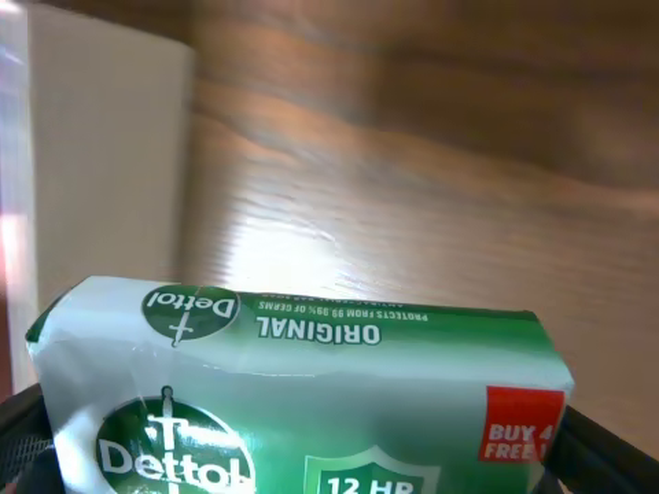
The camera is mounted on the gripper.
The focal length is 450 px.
[request] How far away from the viewer does the soap at 305,398 sit? In mm, please. Number only. (Use "n/a" if it's out of view.)
[reply] 64
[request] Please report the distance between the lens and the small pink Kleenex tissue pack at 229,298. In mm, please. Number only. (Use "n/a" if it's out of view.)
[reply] n/a
[request] What's the camera's distance to point 560,419? In mm, please. Number only.
[reply] 68
